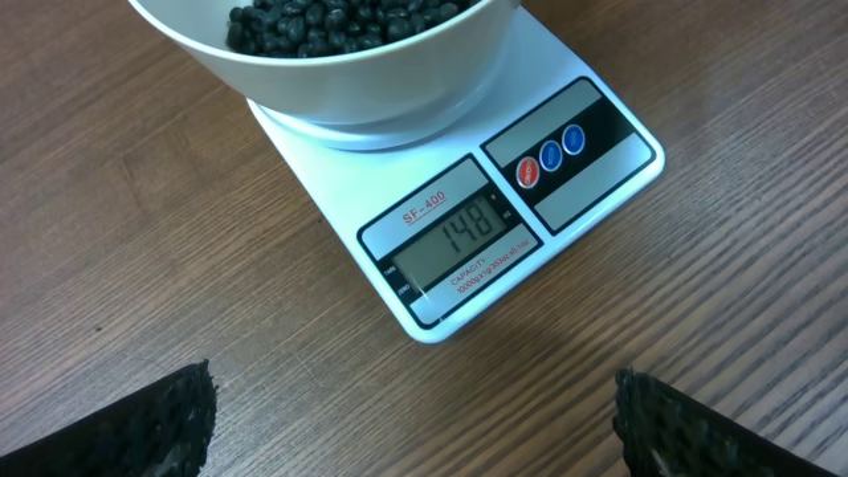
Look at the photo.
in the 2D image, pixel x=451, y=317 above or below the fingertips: above
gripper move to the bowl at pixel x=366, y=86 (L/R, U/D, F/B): left: 2 centimetres, up: 5 centimetres, forward: 8 centimetres
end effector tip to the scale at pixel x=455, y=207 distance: 12 centimetres
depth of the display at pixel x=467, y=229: 20 centimetres
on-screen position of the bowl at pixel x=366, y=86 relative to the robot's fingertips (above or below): above
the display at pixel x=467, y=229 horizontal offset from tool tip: right: 2 centimetres
